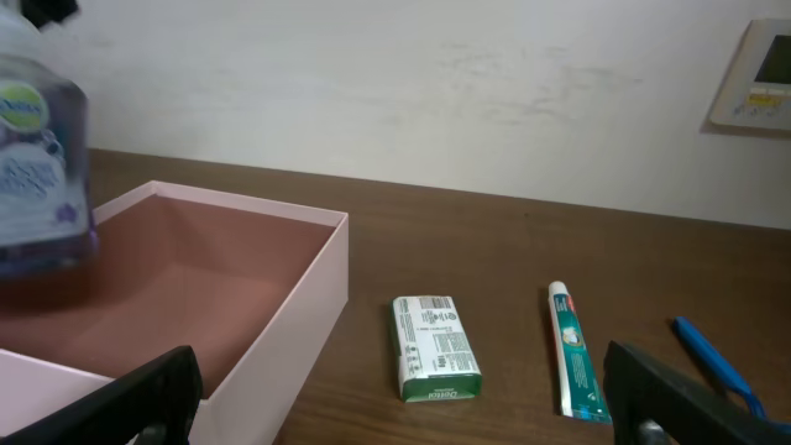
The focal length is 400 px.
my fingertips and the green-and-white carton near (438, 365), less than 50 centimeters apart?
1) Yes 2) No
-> 1)
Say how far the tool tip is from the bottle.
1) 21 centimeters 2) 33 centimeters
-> 1)
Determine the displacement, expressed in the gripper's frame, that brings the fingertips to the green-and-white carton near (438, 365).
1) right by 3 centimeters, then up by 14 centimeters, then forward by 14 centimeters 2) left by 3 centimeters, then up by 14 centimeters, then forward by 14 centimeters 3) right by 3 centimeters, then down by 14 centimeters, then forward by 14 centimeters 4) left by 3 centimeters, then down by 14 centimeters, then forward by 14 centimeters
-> 3)
